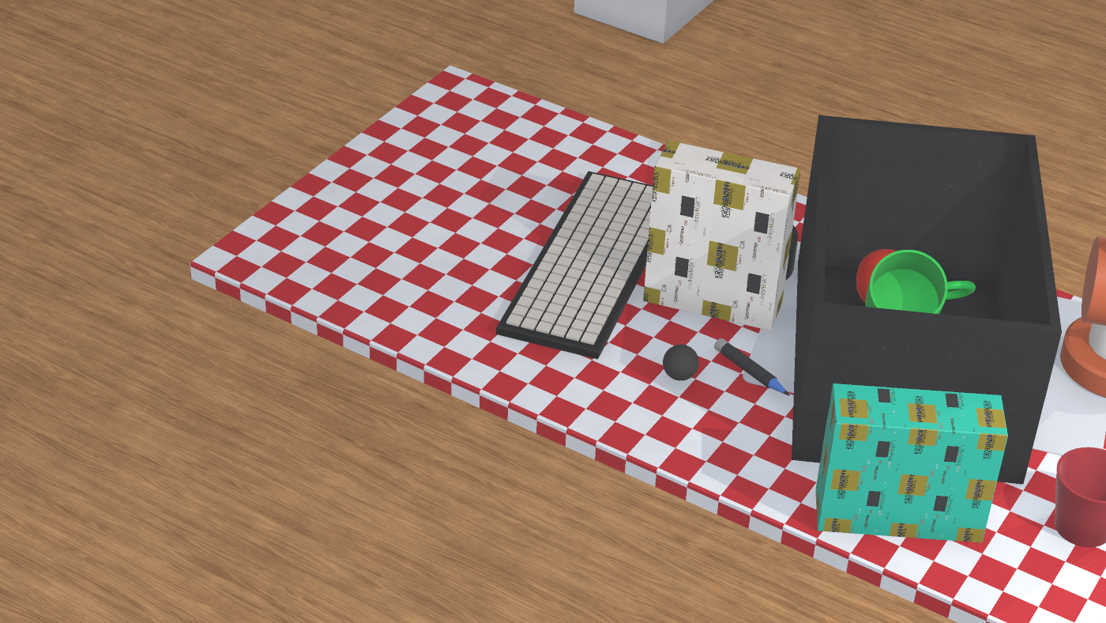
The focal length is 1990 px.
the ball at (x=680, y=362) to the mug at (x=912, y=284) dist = 0.3 m
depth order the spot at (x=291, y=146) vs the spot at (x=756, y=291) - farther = the spot at (x=291, y=146)
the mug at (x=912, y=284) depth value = 2.4 m
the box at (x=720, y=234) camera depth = 2.4 m
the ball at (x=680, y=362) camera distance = 2.3 m
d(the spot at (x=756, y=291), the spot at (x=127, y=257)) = 1.5 m
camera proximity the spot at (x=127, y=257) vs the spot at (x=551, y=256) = the spot at (x=551, y=256)
